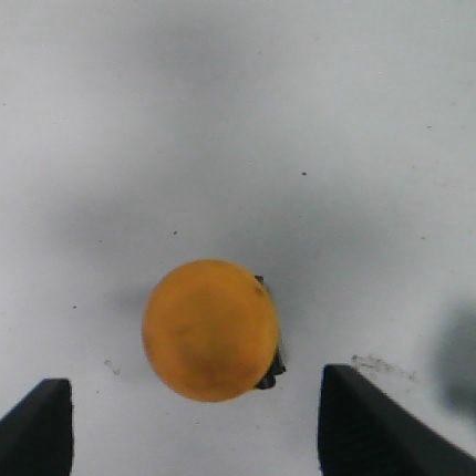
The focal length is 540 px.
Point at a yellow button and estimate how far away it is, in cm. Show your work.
Location: (211, 323)
Endpoints: (210, 259), (210, 401)
Size in pixels = 401 - 259 = 142 px
True size ≈ 3.9 cm
Distance from the camera = focal length × true size / size in pixels = 540 × 3.9 / 142 = 14.8 cm
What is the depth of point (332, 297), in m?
0.221
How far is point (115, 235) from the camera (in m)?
0.240
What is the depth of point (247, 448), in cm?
21.9
